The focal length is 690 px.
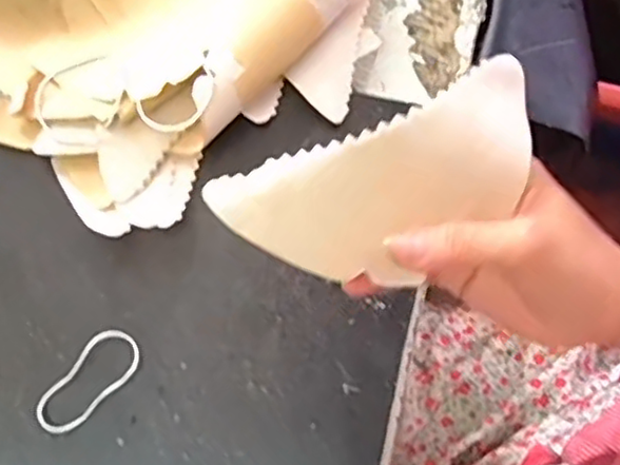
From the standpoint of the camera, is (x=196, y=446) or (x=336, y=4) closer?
(x=196, y=446)

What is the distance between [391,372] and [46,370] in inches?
7.75

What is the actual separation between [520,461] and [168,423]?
0.208 m

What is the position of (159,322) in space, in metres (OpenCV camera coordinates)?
(-0.088, 0.052, 0.405)

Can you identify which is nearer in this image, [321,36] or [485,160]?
[485,160]

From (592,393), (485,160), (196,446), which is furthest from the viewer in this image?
(592,393)

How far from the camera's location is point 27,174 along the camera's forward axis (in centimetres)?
42.6

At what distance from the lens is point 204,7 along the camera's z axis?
42.4cm

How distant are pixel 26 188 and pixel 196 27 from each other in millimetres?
143

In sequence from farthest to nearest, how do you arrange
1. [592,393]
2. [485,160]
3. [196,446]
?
[592,393] > [196,446] > [485,160]

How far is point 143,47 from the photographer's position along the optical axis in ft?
1.394

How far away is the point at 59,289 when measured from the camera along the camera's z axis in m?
0.412

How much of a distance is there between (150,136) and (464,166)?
0.215 m

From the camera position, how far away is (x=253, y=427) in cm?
39.1

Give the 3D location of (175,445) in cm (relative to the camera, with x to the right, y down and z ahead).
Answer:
(-7.5, 12.0, 38.9)

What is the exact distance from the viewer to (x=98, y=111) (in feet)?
1.375

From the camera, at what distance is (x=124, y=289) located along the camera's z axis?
41.0 centimetres

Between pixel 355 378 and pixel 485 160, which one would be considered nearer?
pixel 485 160

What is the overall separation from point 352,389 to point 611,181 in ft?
1.707

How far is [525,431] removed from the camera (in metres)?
0.429

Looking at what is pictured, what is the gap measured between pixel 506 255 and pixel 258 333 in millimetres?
174

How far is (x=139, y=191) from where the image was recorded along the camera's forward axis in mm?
419

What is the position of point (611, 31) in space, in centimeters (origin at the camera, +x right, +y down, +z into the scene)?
(31.2, -20.9, 71.1)
